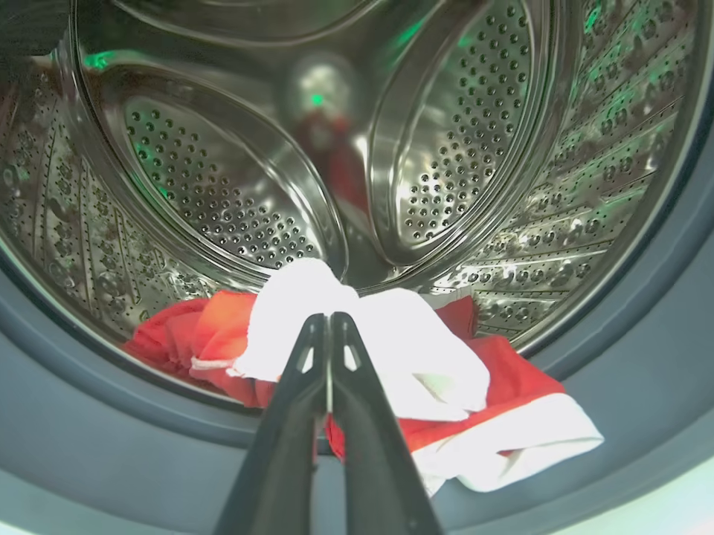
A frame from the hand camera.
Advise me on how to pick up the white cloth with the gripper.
Pinch a raised fold of the fabric between the fingers, then lift it slowly so it doesn't drag the other pieces along.
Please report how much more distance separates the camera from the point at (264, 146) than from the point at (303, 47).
57 mm
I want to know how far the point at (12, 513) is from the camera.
102 mm
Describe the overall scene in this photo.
The view looks into a front-loading washing machine with a shiny, perforated metal interior. A small heap of red and white fabric lies at the bottom, near the opening. Two dark gripper fingers reach in from the lower edge of the photo.
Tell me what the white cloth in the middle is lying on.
The white cloth in the middle is lying on top of red fabric.
